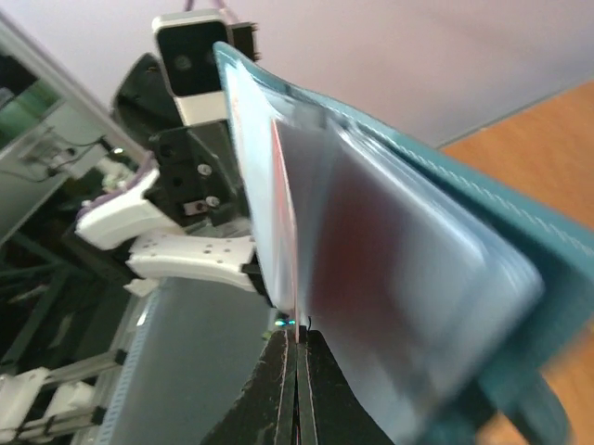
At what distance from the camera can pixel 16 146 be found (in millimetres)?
748

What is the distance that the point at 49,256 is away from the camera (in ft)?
10.70

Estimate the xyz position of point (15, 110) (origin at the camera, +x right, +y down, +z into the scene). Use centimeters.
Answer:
(-57.4, -22.5, 74.2)

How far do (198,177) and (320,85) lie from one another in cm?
45.5

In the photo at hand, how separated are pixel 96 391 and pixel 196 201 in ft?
2.32

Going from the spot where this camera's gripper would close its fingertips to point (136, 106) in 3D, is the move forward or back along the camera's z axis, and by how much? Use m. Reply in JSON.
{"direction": "forward", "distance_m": 0.192}

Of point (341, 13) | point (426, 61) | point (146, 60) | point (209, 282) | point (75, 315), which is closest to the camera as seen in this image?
point (146, 60)

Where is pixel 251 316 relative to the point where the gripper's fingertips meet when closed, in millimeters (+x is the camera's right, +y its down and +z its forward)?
(-73, 133, 532)

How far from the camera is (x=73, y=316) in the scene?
3113mm

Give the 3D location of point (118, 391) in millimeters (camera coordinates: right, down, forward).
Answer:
(-344, 336, 706)

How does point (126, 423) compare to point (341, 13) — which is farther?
point (126, 423)

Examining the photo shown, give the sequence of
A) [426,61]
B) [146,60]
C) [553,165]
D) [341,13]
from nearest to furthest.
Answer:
[146,60], [553,165], [341,13], [426,61]

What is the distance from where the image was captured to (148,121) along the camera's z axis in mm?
293

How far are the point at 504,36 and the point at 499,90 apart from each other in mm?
91

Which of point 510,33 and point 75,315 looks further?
point 75,315

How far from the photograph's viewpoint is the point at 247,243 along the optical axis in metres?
0.49

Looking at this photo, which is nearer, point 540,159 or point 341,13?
point 540,159

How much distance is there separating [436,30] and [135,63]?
18.96 inches

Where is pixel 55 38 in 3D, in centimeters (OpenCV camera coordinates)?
(-39.5, -30.0, 59.5)

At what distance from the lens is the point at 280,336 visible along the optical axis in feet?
0.29

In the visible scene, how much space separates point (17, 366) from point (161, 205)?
10.036 feet

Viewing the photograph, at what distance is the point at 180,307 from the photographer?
0.77m

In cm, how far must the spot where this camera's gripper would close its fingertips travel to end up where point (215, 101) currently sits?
18.4

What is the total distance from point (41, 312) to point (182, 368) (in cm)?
313.7

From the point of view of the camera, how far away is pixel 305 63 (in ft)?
2.00

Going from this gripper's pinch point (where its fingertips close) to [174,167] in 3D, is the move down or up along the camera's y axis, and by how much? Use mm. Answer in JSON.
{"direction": "up", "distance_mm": 68}

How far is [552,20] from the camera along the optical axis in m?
0.55
